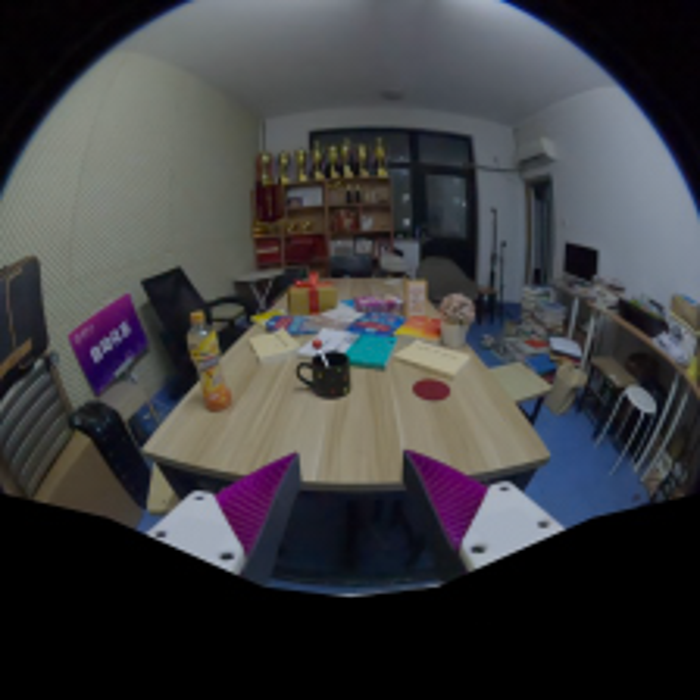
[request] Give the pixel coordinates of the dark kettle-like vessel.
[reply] column 323, row 373
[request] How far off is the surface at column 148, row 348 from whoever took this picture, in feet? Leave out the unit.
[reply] 5.3
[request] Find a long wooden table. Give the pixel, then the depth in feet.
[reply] column 345, row 423, 1.8 ft
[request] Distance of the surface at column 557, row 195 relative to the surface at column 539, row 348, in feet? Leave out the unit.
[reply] 6.7
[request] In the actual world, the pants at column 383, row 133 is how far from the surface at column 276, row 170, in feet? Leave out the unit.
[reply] Not visible.
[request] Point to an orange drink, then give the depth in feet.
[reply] column 214, row 370, 1.8 ft
